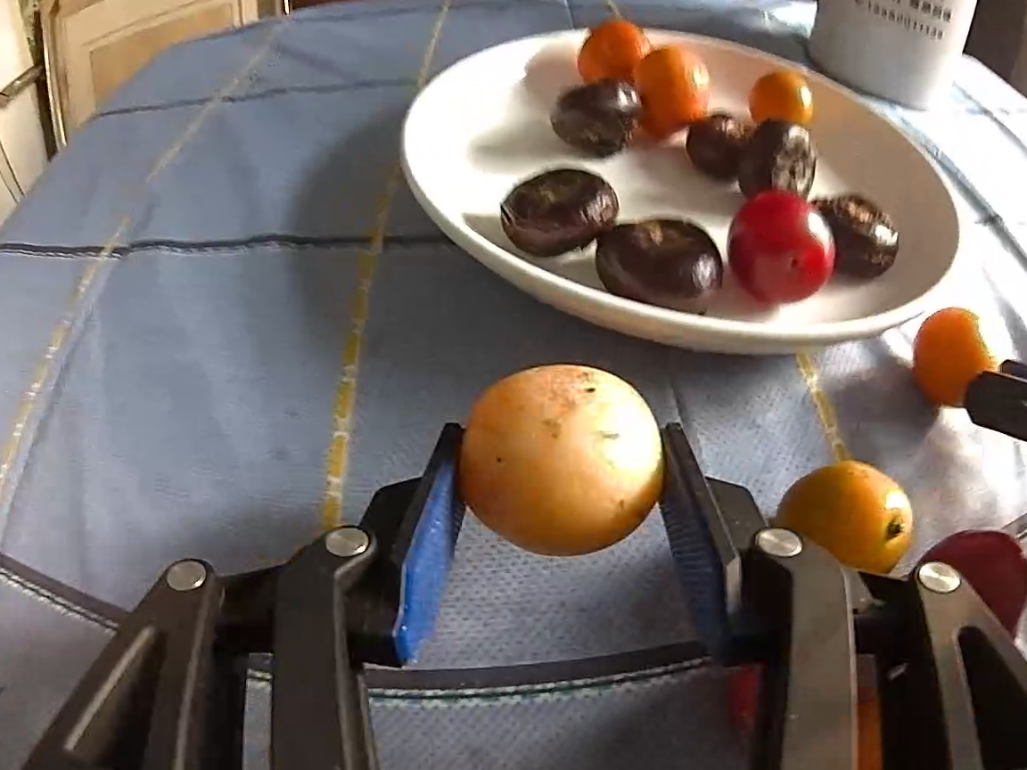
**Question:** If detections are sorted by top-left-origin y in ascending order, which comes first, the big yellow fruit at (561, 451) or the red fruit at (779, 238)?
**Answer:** the red fruit

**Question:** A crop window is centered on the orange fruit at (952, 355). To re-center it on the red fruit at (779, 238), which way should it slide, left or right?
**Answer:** left

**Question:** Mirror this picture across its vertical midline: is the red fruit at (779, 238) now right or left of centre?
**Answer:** left

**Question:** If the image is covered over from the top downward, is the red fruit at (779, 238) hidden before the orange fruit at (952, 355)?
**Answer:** yes

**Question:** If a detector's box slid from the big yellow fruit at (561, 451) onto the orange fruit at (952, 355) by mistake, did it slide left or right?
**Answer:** right

